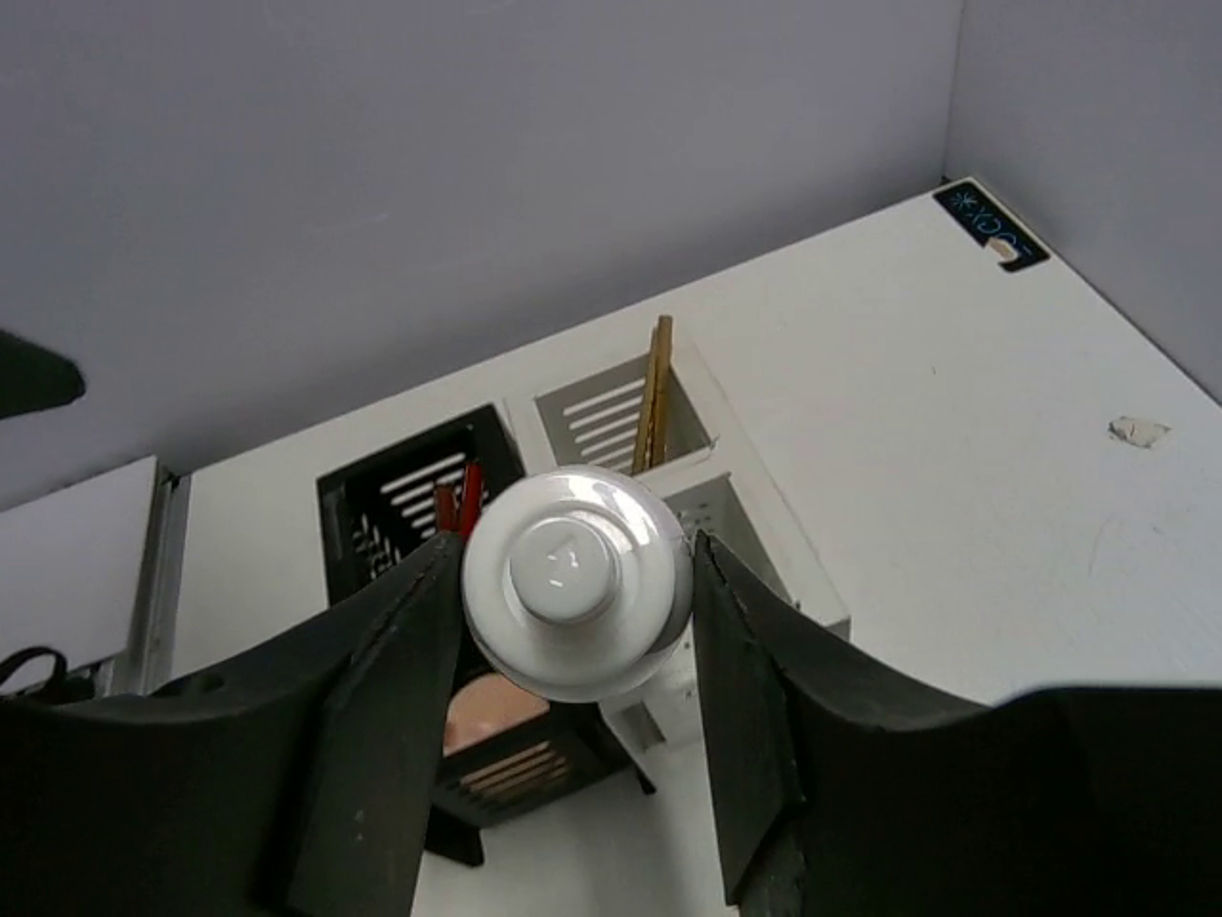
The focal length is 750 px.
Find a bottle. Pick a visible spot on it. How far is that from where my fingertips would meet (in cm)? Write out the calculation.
Where the fingertips would meet: pixel (579, 553), depth ≈ 14.9 cm
Bottle: pixel (579, 558), depth ≈ 11.5 cm
Forward = object depth - fingertip depth = 11.5 - 14.9 = -3.4 cm
Right of the fingertips ≈ 0.1 cm
Down from the fingertips ≈ -0.3 cm
Total distance = √(forward² + right² + down²) = √((-3.4)² + 0.1² + (-0.3)²) = 3.4 cm
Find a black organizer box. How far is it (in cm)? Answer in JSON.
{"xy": [375, 501], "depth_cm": 42.2}
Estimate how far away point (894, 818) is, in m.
0.05
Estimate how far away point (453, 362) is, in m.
0.67
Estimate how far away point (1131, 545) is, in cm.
41.3
